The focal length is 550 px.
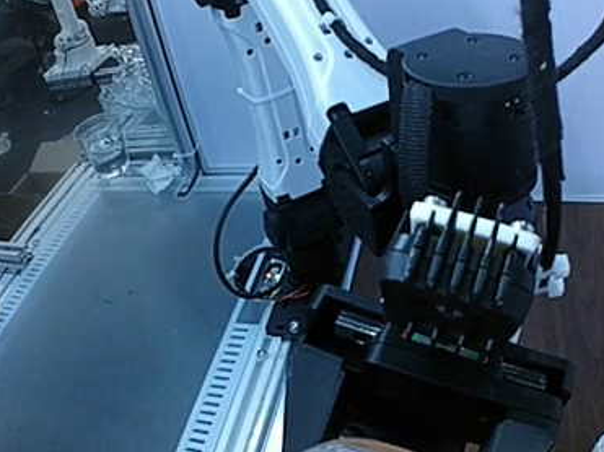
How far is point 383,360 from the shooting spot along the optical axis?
7.02 inches

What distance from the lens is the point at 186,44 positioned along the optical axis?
721mm

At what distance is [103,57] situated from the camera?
1257mm

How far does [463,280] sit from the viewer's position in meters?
0.143

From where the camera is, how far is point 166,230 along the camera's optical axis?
2.564 ft

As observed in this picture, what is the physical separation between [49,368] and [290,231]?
13.63 inches

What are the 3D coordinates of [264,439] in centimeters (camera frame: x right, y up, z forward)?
(-3.8, -20.5, 50.3)

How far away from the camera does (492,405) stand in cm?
16.7

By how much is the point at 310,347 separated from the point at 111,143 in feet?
2.717

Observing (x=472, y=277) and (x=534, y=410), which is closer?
(x=472, y=277)

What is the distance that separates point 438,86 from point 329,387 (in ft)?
0.383

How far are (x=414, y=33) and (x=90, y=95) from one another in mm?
918

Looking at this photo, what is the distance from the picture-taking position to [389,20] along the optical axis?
0.632 meters

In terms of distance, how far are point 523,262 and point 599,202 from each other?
0.621 metres

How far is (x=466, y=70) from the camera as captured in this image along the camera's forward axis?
0.205m

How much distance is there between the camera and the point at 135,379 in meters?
0.586

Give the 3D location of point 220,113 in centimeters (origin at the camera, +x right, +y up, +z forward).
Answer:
(-11.8, 16.3, 78.3)

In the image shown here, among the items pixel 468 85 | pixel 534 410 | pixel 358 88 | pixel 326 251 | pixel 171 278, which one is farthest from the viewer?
pixel 171 278

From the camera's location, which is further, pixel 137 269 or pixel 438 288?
pixel 137 269

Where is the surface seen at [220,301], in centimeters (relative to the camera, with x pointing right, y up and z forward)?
(-9.8, -9.0, 65.5)

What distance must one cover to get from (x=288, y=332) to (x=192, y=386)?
0.392ft

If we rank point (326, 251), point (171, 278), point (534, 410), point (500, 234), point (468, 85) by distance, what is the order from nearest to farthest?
point (500, 234) → point (534, 410) → point (468, 85) → point (326, 251) → point (171, 278)

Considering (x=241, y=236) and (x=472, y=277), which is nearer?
(x=472, y=277)
